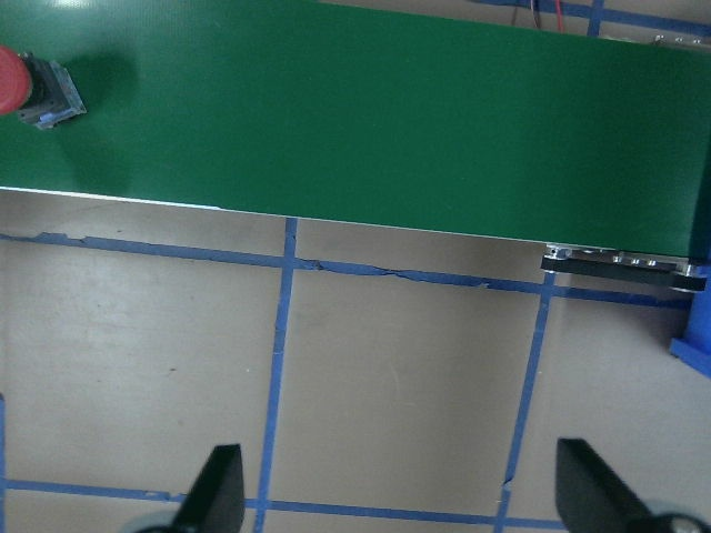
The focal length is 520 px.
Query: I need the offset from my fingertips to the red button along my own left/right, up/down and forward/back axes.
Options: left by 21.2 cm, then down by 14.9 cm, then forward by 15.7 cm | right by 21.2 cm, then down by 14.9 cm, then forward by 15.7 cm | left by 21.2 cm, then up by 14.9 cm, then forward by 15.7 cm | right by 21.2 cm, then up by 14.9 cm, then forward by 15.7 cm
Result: left by 21.2 cm, then up by 14.9 cm, then forward by 15.7 cm
